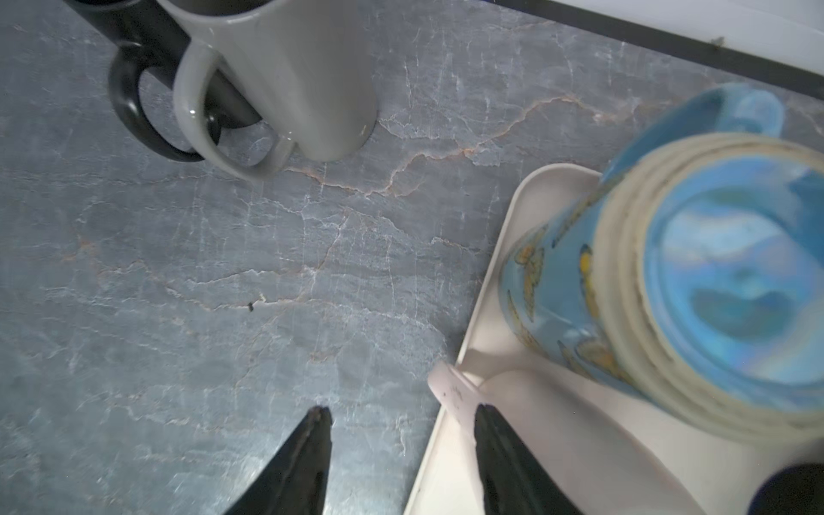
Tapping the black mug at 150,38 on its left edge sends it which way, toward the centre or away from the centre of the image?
toward the centre
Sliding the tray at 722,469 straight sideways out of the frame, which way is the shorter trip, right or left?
right
